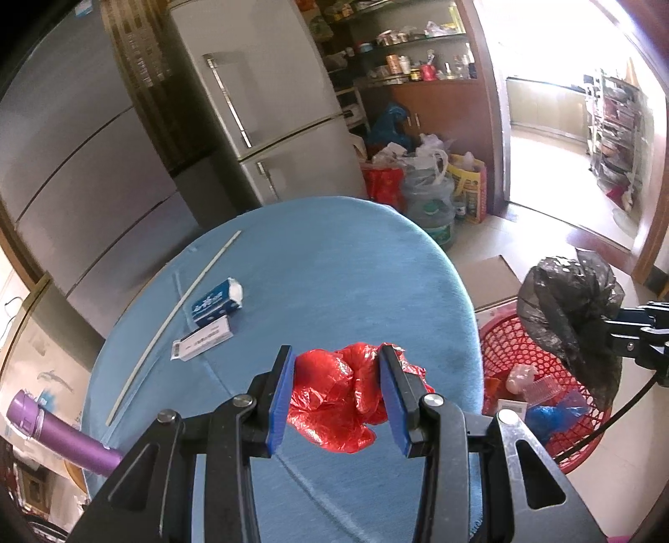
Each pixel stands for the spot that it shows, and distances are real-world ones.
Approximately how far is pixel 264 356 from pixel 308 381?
232mm

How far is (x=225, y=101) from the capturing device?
0.647 meters

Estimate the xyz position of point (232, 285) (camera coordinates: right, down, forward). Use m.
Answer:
(-0.170, -0.002, 0.409)

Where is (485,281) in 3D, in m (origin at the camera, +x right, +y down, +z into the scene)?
(0.335, -0.012, 0.501)

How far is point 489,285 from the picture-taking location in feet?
1.606

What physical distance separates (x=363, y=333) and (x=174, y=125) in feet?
5.066

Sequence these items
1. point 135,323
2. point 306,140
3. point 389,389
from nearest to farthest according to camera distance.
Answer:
point 389,389 < point 135,323 < point 306,140

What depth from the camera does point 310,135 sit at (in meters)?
0.901

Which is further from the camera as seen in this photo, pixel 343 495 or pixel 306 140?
pixel 306 140

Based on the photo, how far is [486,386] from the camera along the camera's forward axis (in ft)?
1.053

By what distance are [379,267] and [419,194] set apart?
827 millimetres

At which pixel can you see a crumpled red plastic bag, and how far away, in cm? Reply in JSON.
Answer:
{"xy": [338, 400], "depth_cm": 11.0}

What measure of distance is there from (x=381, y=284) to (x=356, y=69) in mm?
1640

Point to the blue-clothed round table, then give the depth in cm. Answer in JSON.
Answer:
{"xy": [334, 271], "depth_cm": 40.0}

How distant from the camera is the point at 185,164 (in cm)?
117.0

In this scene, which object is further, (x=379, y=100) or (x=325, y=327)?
(x=379, y=100)

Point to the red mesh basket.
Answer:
[539, 351]

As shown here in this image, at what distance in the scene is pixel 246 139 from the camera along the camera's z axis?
75.5cm

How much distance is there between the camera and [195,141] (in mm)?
1163

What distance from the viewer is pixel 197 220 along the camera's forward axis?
2.507 ft
